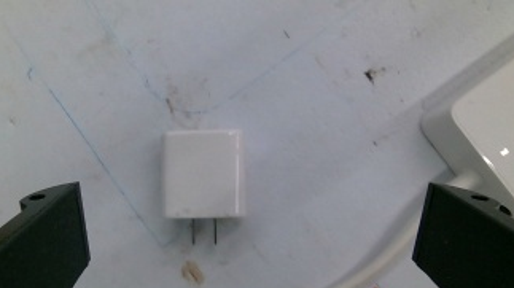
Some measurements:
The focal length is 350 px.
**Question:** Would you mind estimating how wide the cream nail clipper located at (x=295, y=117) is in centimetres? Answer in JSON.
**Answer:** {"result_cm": null}

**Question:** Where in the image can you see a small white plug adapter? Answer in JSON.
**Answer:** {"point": [202, 174]}

